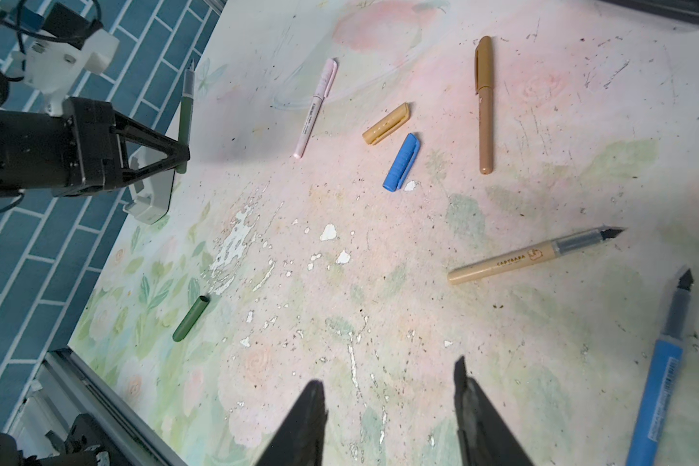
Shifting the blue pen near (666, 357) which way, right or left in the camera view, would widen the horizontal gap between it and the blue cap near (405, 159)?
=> Right.
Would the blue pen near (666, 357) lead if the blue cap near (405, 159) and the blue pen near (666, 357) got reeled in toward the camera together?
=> Yes.
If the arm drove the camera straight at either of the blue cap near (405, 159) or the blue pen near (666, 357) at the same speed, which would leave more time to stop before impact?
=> The blue cap.
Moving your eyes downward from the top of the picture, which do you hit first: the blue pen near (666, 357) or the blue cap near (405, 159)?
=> The blue cap.
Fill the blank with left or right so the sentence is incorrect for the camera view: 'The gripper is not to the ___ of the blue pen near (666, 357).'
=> Left.
